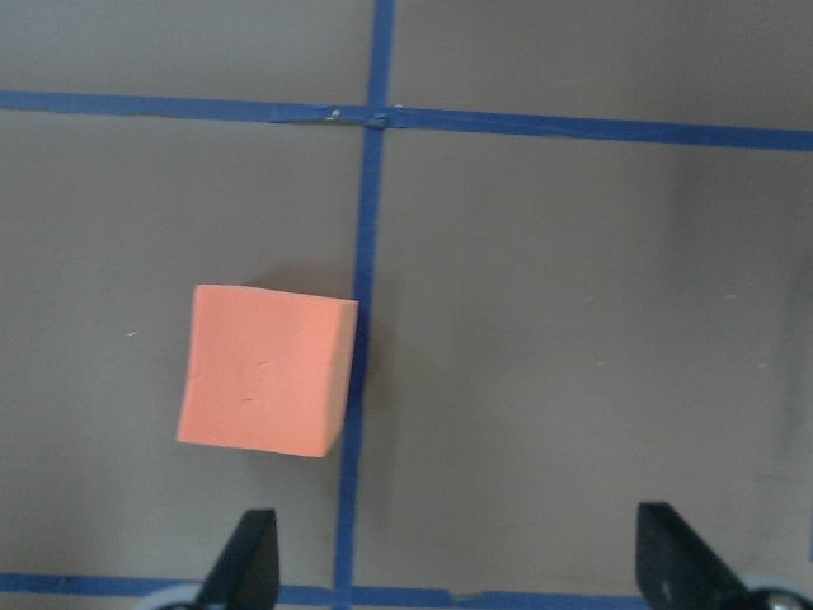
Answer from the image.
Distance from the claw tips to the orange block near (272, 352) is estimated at 105 millimeters.
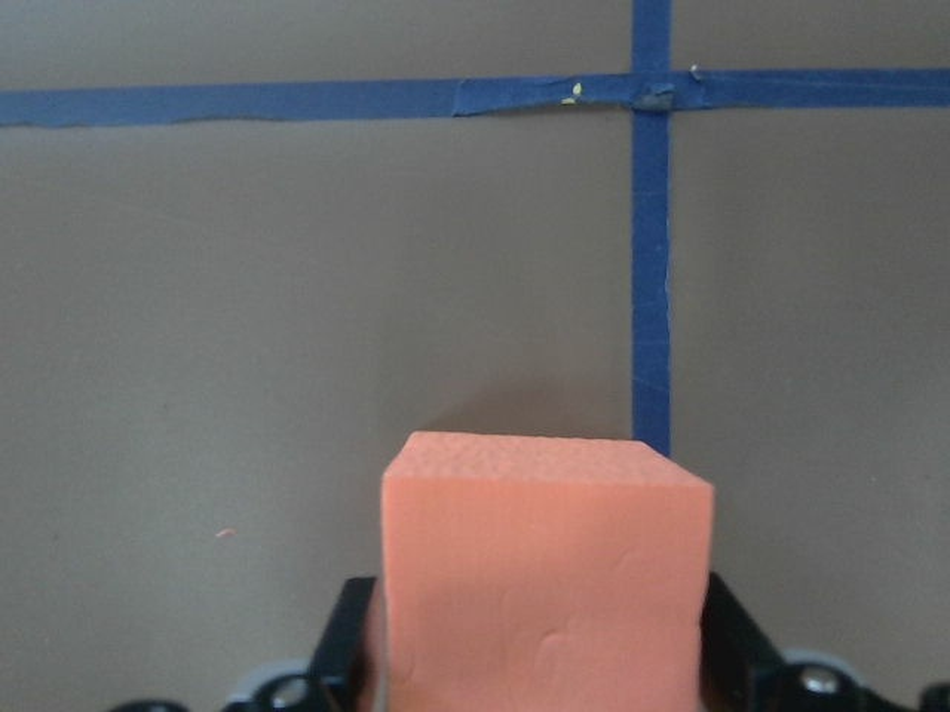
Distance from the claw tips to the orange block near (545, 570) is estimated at 47 millimeters.
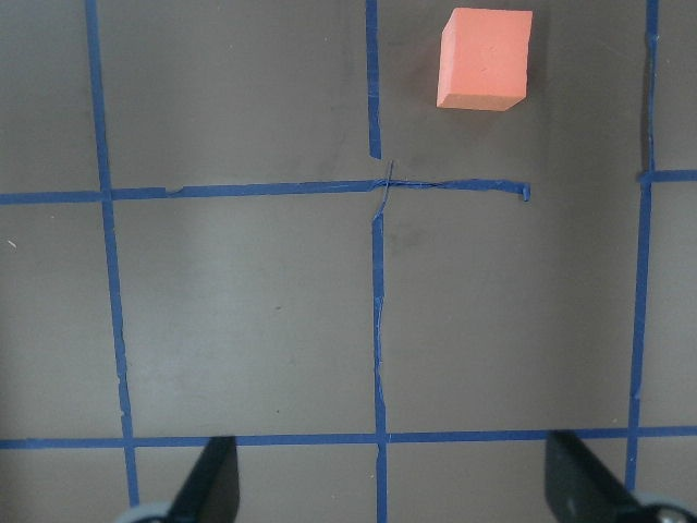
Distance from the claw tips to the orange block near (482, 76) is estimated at 310 millimeters.
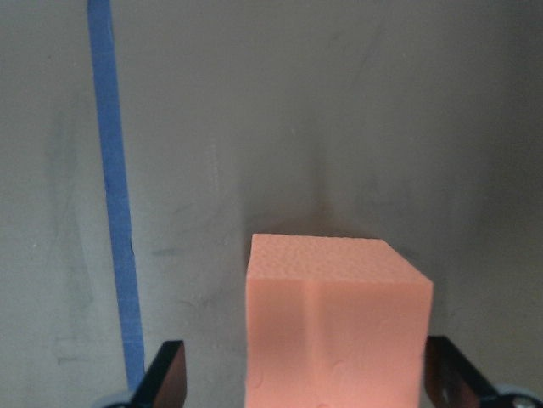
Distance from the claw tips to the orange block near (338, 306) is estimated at 45 millimeters.
